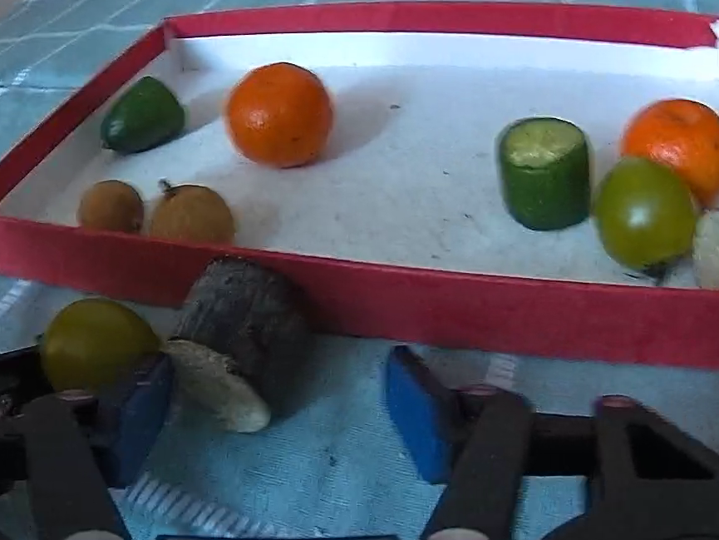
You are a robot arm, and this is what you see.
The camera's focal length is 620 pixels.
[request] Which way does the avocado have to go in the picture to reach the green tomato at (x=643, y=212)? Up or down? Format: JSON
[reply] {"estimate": "down"}
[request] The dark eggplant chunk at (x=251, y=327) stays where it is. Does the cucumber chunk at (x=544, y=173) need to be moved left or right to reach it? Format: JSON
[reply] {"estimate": "left"}
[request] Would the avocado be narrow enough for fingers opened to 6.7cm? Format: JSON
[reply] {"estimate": true}
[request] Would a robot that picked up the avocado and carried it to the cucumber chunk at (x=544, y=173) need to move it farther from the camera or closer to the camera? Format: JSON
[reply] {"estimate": "closer"}
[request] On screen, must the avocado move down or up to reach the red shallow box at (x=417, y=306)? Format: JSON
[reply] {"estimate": "down"}
